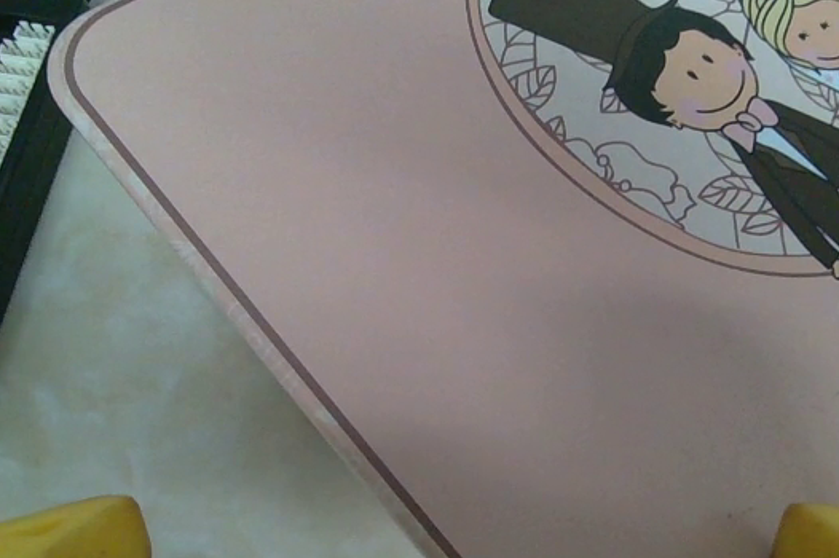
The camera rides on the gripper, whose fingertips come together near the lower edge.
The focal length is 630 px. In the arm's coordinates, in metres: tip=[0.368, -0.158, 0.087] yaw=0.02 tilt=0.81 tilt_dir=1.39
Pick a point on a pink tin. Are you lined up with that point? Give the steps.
Pink tin: pixel (480, 397)
Going straight down, the gripper lands at: (470, 531)
Error right in the image ~ 0.001 m
Error up in the image ~ 0.021 m
Image right, in the arm's axes = (cos(yaw), sin(yaw)) = (cos(0.02), sin(0.02)) = (1.000, 0.020)
Image up, in the arm's axes = (-sin(yaw), cos(yaw)) = (-0.020, 1.000)
Move = error right * image right + error up * image up = 0.001 * (1.000, 0.020) + 0.021 * (-0.020, 1.000) = (0.001, 0.021) m
Goal = tip + move = (0.368, -0.158) + (0.001, 0.021) = (0.369, -0.137) m
Distance to move = sqrt(0.001**2 + 0.021**2) = 0.021 m
Lined up (within 0.02 m)? 0.021 >= 0.02, so no
